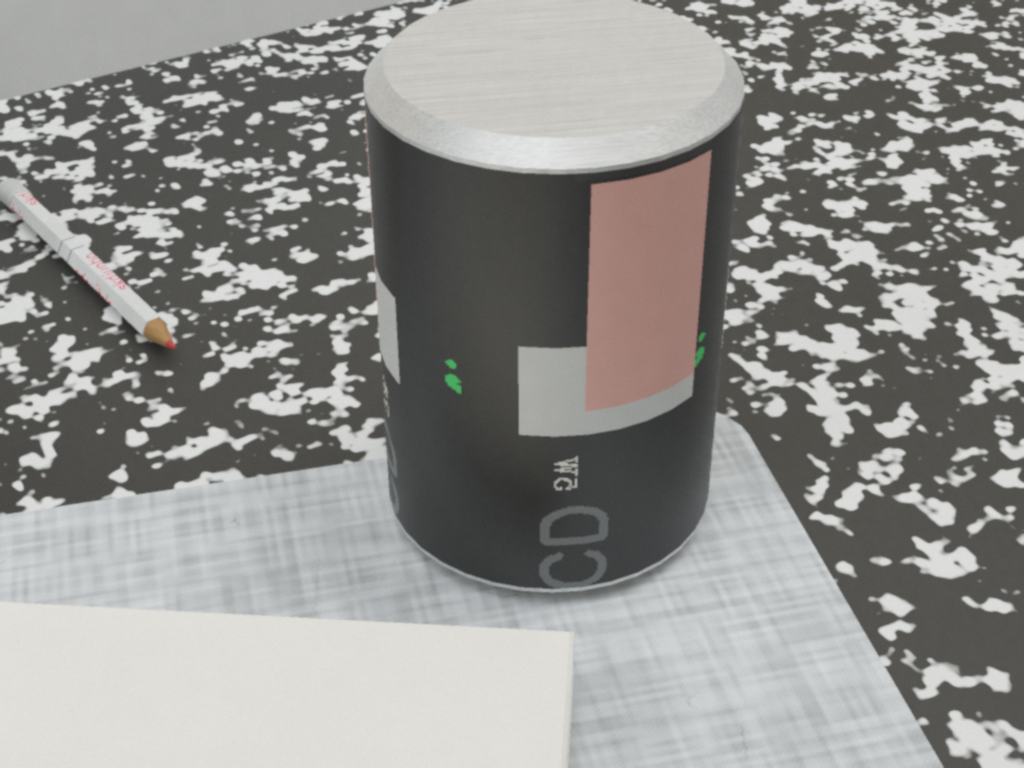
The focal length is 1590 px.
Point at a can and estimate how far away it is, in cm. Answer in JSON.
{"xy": [551, 282], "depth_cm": 29.5}
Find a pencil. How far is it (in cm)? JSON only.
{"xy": [86, 263], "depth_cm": 44.7}
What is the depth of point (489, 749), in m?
0.285
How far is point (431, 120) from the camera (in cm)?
28.9
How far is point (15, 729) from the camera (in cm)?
28.9
